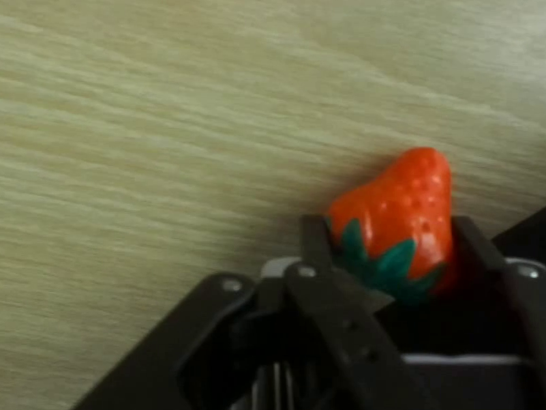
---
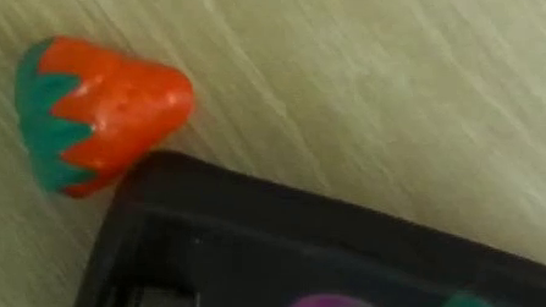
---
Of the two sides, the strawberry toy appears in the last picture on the left.
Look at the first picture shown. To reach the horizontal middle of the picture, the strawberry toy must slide left.
